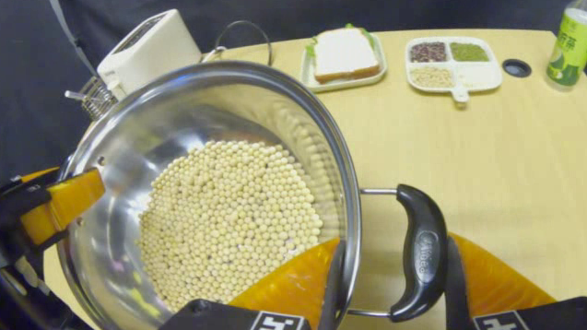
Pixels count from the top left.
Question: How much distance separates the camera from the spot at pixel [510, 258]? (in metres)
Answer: 0.24

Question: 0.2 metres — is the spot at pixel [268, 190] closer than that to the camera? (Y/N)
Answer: N

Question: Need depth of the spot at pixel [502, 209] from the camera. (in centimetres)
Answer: 27

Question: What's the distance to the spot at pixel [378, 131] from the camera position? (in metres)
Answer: 0.40

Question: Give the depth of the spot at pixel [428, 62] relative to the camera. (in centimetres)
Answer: 43

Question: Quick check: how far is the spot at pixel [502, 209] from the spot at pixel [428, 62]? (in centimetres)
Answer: 30

